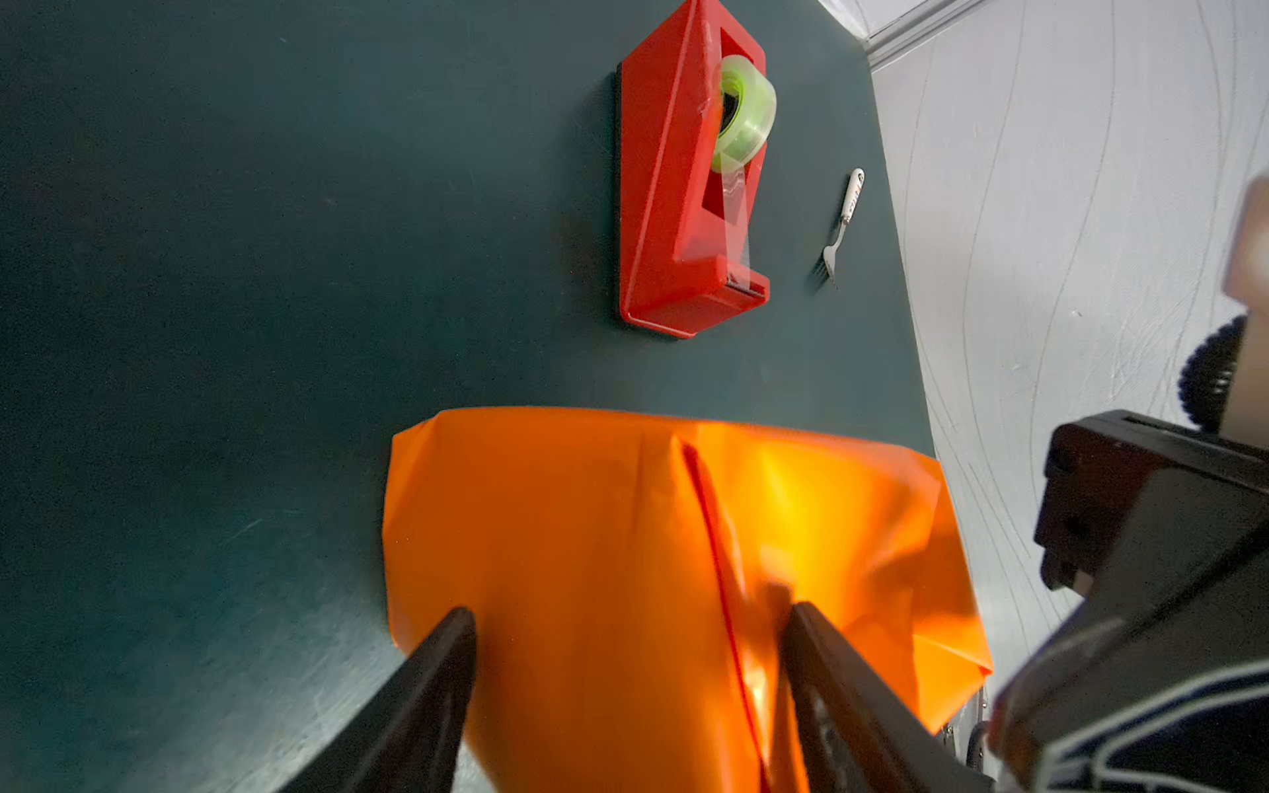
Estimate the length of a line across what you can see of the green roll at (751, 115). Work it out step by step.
Actual span ≈ 2.5 cm
Opposite edges: (724, 113), (774, 118)
Apparent span = √((774 - 724)² + (118 - 113)²) = 50 px
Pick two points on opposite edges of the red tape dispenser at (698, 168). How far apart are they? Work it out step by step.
Actual span ≈ 7.7 cm
Opposite edges: (620, 168), (760, 169)
Apparent span = √((760 - 620)² + (169 - 168)²) = 140 px
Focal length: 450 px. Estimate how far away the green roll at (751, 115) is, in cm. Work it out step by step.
Distance = focal length · actual span / apparent span = 450 · 2.5 / 50 = 22.5 cm
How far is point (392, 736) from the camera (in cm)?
6.4
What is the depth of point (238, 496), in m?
0.14
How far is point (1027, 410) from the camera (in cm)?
56.0
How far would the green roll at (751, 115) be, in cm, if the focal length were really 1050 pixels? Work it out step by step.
Distance = focal length · actual span / apparent span = 1050 · 2.5 / 50 = 52.5 cm
